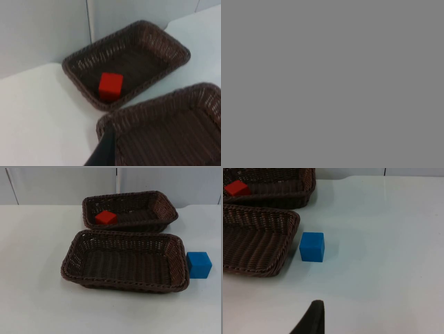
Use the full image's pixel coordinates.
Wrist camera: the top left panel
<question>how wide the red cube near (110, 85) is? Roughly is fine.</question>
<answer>51 millimetres</answer>
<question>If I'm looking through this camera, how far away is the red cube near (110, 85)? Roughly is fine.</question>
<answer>479 millimetres</answer>
